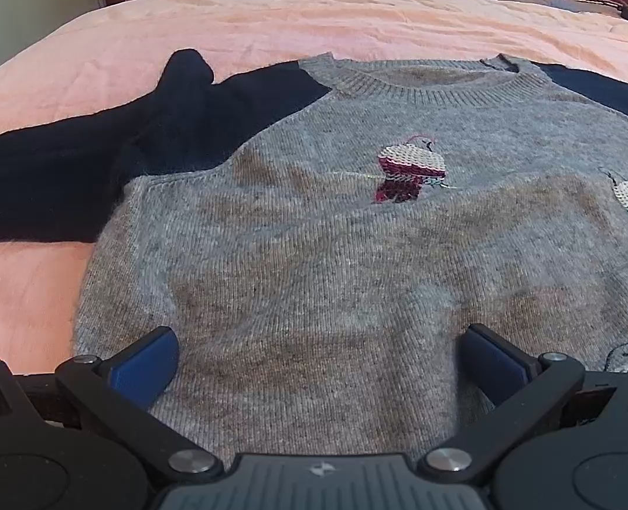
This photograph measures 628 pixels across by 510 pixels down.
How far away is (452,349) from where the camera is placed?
140mm

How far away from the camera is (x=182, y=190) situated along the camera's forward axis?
7.95 inches

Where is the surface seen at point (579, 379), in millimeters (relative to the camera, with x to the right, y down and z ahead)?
(56, 28, 79)

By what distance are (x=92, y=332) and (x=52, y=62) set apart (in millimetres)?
389

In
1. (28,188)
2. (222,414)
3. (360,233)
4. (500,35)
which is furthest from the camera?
(500,35)

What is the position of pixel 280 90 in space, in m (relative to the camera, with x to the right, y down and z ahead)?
(-0.023, -0.110, 0.280)

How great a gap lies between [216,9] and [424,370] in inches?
20.37

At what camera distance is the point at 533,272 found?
16.2 centimetres

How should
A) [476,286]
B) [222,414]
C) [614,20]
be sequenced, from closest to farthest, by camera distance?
[222,414], [476,286], [614,20]

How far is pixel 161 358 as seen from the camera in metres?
0.12

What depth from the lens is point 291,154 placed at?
22.1cm

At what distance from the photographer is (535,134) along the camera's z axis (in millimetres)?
246

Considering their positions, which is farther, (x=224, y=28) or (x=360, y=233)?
(x=224, y=28)

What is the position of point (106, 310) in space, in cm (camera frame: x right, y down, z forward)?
(-7.5, 2.1, 14.5)

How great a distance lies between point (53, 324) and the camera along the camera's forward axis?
0.479 ft

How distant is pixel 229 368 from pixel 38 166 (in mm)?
184

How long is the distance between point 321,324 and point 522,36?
43.7cm

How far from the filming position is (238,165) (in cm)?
21.7

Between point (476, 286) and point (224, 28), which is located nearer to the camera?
point (476, 286)

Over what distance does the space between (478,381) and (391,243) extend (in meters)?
0.07

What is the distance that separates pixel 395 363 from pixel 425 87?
231 mm

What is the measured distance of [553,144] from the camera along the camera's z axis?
0.774 feet
